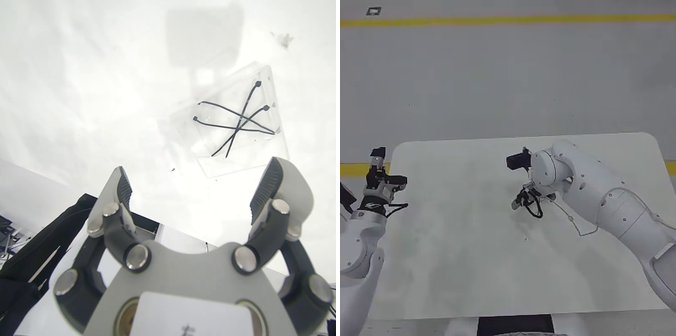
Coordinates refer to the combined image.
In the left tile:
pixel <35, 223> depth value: 3329 mm
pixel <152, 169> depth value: 262 mm
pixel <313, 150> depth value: 140 mm
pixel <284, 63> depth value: 105 mm
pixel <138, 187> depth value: 313 mm
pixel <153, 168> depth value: 258 mm
